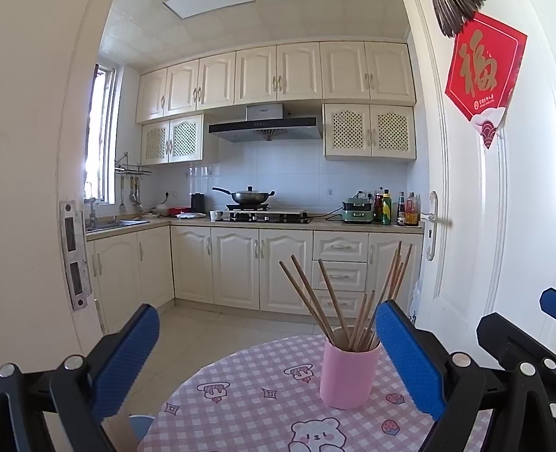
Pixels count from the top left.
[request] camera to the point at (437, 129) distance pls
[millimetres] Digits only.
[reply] 807
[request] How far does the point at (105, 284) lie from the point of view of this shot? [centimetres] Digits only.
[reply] 147.8
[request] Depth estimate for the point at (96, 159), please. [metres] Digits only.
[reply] 2.050
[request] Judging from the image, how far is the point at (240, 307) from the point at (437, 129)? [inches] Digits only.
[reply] 74.9
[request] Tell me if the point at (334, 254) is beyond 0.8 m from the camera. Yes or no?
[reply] Yes
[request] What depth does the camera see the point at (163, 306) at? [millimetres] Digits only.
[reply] 2124
